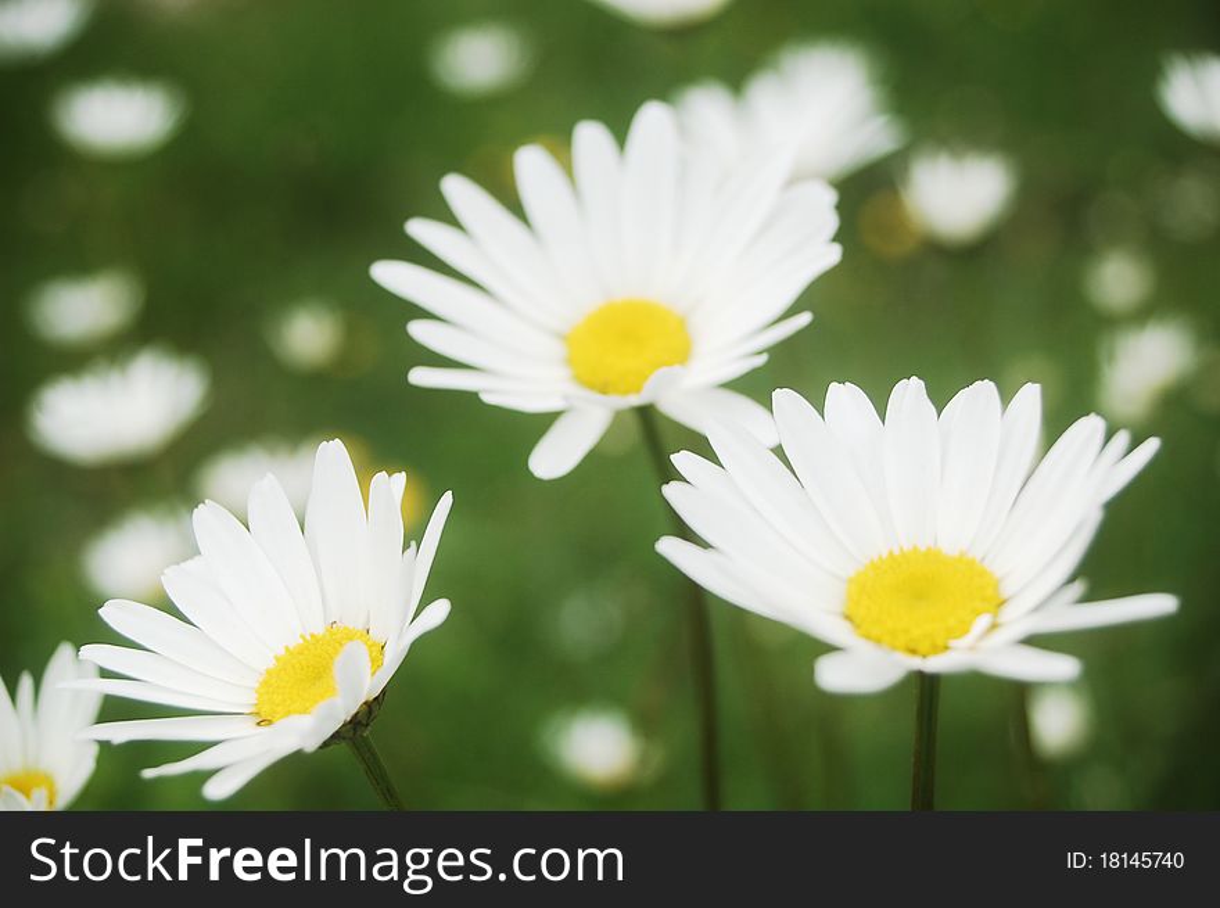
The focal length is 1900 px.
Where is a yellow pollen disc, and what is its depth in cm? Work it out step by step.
Pixel: (919, 599)
Opposite edges: (846, 607), (998, 591)
Size in the image = sqrt((998 - 846)^2 + (607 - 591)^2) = 153 px
True size ≈ 1.5 cm
Distance = focal length * true size / size in the image = 1900 * 1.5 / 153 = 18.6 cm
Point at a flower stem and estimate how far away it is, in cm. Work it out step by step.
Pixel: (696, 634)
Opposite edges: (646, 406), (718, 808)
Size in the image = sqrt((718 - 646)^2 + (808 - 406)^2) = 408 px
True size ≈ 4.8 cm
Distance = focal length * true size / size in the image = 1900 * 4.8 / 408 = 22.4 cm
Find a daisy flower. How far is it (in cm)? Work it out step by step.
Pixel: (911, 533)
Opposite edges: (674, 508), (1173, 599)
Size in the image = sqrt((1173 - 674)^2 + (599 - 508)^2) = 507 px
True size ≈ 5.0 cm
Distance = focal length * true size / size in the image = 1900 * 5.0 / 507 = 18.7 cm
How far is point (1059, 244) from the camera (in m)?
0.444
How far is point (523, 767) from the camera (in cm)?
35.1
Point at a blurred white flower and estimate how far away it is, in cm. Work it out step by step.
Pixel: (796, 112)
Opposite edges: (680, 115), (893, 118)
Size in the image = sqrt((893 - 680)^2 + (118 - 115)^2) = 213 px
True size ≈ 3.8 cm
Distance = focal length * true size / size in the image = 1900 * 3.8 / 213 = 33.9 cm
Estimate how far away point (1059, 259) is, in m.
0.438
